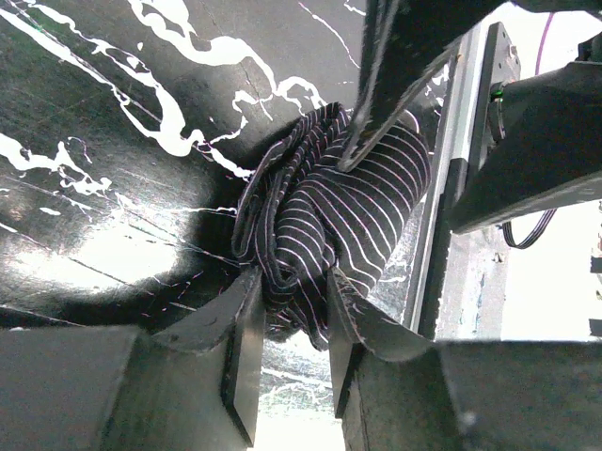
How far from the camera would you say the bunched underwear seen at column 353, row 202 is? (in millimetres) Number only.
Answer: 151
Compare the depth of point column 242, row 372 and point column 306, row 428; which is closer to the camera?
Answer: point column 242, row 372
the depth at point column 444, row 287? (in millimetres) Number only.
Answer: 277
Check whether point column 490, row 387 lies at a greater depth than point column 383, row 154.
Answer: no
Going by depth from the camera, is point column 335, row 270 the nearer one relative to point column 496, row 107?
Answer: yes
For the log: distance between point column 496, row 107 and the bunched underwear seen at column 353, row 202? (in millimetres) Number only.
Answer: 252
